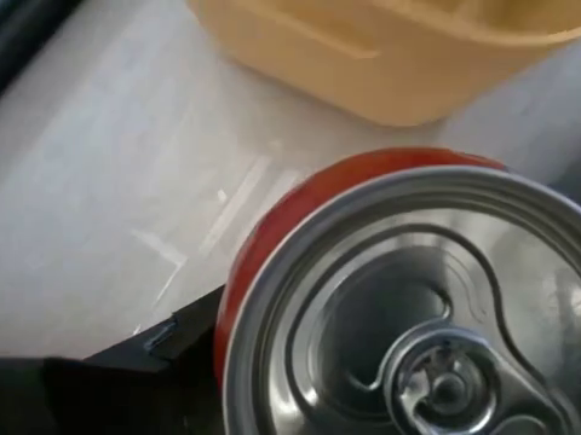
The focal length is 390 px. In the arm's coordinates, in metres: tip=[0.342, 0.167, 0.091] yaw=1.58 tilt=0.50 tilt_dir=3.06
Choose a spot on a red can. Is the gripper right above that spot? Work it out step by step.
Red can: pixel (432, 301)
Going straight down, the gripper lands at: (373, 289)
Error right in the picture ≈ 0.003 m
Error up in the picture ≈ -0.001 m
Picture right, in the arm's axes = (cos(yaw), sin(yaw)) = (cos(1.58), sin(1.58)) = (-0.009, 1.000)
Picture up, in the arm's axes = (-sin(yaw), cos(yaw)) = (-1.000, -0.009)
Move = error right × picture right + error up × picture up = 0.003 × (-0.009, 1.000) + (-0.001) × (-1.000, -0.009) = (0.001, 0.003) m
New position = tip + move = (0.342, 0.167) + (0.001, 0.003) = (0.343, 0.170) m
Distance to move = √(0.001² + 0.003²) = 0.003 m
Lined up (within 0.02 m)? 0.003 < 0.02, so yes
